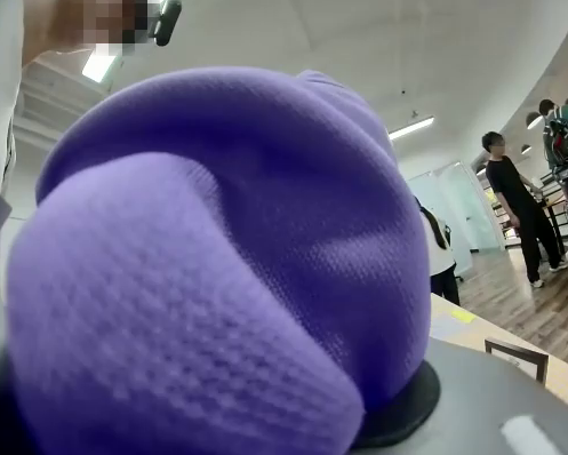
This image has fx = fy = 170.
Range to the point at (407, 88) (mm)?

2324

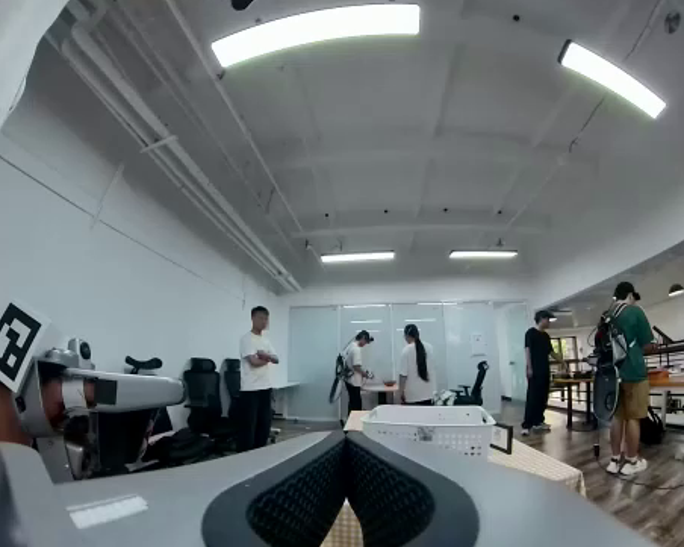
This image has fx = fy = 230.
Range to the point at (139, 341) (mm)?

1642

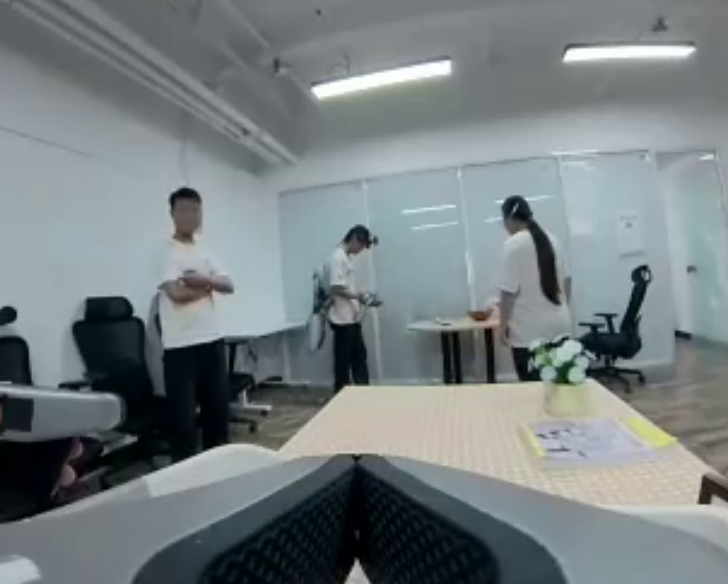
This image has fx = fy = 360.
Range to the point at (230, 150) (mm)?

3666

